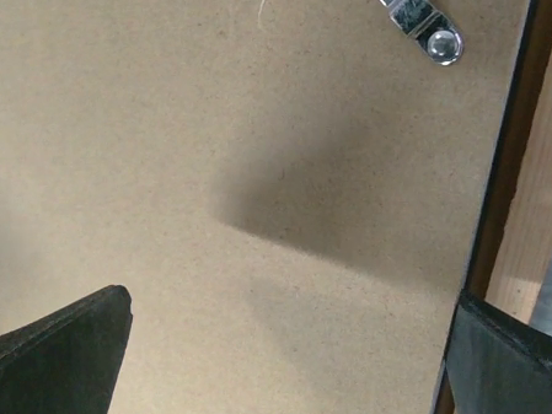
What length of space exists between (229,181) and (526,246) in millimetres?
105

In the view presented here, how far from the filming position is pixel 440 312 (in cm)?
17.5

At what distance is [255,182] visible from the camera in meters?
0.194

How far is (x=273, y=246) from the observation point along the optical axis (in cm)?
20.2

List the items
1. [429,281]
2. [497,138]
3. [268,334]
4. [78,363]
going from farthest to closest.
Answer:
1. [268,334]
2. [429,281]
3. [497,138]
4. [78,363]

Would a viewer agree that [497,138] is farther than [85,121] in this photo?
No

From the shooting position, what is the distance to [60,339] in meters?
0.108

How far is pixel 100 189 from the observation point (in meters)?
0.241

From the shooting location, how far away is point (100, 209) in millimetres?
247

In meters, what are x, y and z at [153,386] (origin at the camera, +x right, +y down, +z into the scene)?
(-0.067, 0.098, 0.289)

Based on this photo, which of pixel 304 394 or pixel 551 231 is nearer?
pixel 551 231

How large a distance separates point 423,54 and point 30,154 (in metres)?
0.191

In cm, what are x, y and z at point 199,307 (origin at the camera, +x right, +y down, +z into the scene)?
(-3.4, 4.5, 24.0)

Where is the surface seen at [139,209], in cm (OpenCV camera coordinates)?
(-5.8, 0.1, 23.2)

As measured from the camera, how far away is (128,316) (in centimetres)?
15.1

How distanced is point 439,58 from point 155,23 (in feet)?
0.324

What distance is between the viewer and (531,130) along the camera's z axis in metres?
0.138

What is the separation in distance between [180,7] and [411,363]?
147 millimetres

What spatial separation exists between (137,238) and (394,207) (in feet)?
0.408

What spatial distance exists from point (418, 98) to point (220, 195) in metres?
0.086

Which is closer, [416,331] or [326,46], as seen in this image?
[326,46]

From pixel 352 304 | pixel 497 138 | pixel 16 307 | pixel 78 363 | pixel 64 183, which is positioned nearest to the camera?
pixel 78 363

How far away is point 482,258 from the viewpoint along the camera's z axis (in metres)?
0.161
